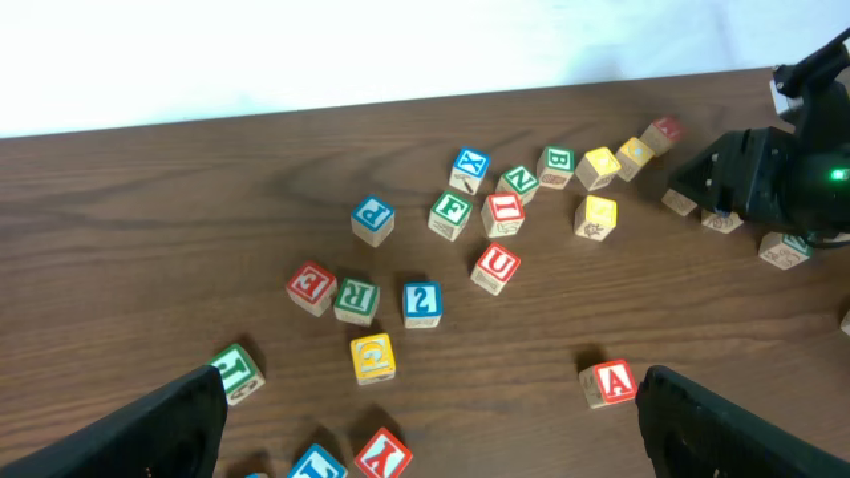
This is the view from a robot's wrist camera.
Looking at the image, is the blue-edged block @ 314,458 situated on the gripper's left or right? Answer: From what I can see, left.
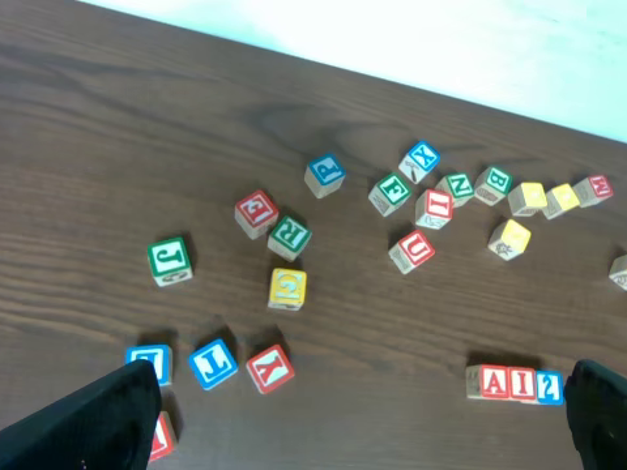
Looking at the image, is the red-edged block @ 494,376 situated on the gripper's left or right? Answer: From what I can see, right.
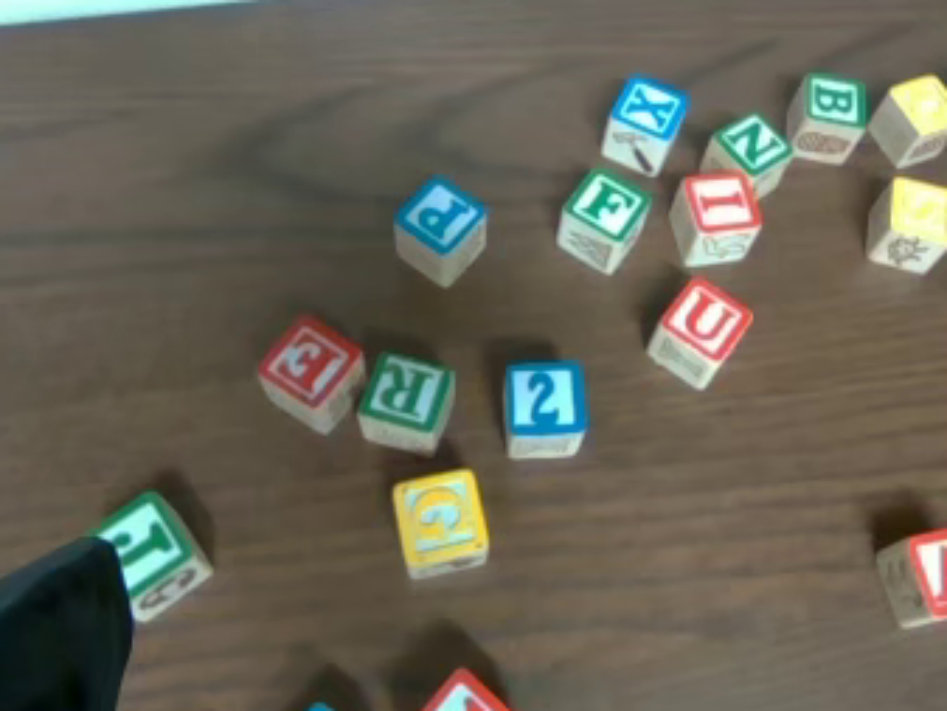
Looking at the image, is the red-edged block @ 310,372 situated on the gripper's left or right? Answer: From what I can see, left.
